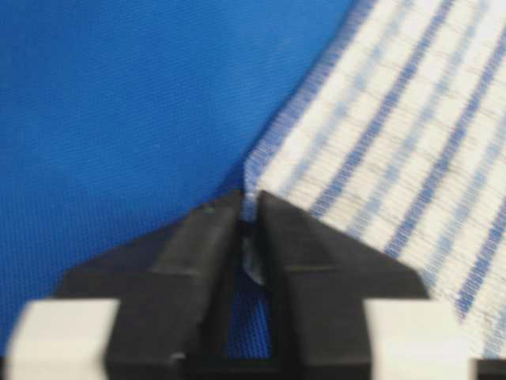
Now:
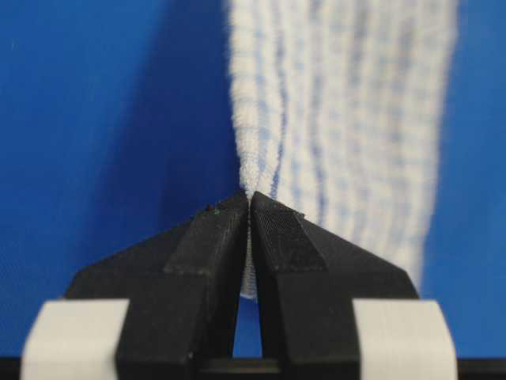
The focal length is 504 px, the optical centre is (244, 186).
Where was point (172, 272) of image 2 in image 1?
on the gripper
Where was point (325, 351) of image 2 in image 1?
on the gripper
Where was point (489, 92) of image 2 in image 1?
out of view
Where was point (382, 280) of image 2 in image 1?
on the gripper
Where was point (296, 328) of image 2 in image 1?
on the gripper
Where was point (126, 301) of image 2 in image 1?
on the gripper
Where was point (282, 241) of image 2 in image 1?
on the gripper
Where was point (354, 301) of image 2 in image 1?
on the gripper
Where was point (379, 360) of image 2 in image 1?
on the gripper
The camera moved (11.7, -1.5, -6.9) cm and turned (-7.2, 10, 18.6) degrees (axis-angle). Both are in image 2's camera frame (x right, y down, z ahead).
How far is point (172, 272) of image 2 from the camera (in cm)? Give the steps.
Match in image 1: it moves with the camera, so can't triangulate
Estimated depth ≈ 9.3 cm
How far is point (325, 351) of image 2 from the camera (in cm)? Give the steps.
Match in image 1: it moves with the camera, so can't triangulate
Estimated depth ≈ 7.3 cm
